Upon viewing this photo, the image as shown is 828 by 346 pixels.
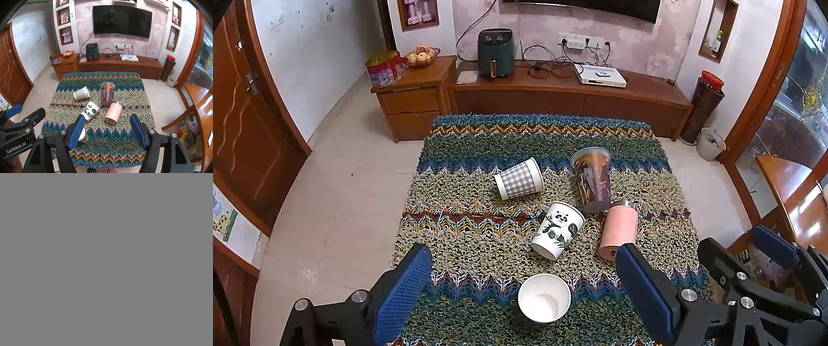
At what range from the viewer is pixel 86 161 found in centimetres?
26.9

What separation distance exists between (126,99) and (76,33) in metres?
1.524

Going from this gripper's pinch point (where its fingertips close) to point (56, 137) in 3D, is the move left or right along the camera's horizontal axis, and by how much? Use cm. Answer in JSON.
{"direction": "left", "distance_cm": 5.1}

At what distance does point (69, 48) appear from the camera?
54.19 inches

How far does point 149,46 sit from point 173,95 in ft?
3.881

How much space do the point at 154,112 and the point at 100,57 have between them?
1398 millimetres

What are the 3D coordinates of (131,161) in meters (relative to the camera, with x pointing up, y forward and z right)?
(-0.309, 0.266, 0.108)

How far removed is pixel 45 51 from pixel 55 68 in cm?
140.4

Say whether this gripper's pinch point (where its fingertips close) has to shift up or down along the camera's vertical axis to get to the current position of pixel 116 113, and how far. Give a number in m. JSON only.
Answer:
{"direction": "down", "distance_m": 0.052}

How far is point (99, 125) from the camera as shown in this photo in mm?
389

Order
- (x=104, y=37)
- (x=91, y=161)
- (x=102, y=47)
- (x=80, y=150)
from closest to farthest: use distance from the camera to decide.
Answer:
(x=91, y=161) → (x=80, y=150) → (x=104, y=37) → (x=102, y=47)

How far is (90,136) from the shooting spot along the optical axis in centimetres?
35.1

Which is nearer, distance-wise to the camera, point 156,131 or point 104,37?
point 156,131

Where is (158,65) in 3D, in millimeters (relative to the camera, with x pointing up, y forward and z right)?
(589, 1394, 1047)

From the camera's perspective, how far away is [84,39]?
1.354 metres

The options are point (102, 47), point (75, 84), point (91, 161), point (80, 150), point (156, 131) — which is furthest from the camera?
point (102, 47)

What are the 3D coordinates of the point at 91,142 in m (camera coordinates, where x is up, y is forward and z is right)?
(-0.227, 0.332, -0.075)

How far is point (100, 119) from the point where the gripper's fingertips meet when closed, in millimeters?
298

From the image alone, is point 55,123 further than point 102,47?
No

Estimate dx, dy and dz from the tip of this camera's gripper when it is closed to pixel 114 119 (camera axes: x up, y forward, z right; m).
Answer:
(-0.078, 0.220, 0.028)

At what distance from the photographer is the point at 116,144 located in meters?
0.327

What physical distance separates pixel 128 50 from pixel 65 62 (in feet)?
4.207

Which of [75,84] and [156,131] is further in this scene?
[156,131]

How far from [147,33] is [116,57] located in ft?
2.750

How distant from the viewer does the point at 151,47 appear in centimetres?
140.6

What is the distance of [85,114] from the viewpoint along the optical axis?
37.0 cm

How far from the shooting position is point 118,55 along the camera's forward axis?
1555 mm
